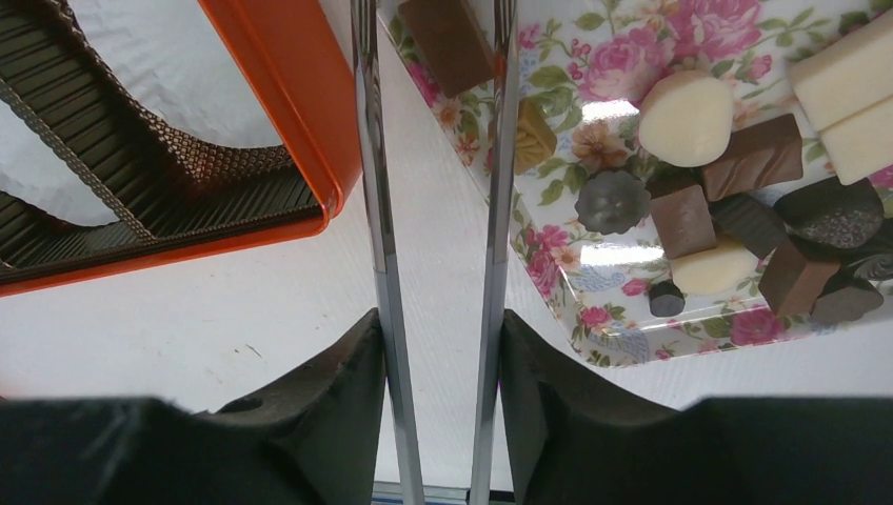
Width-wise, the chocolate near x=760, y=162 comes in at 2 centimetres.
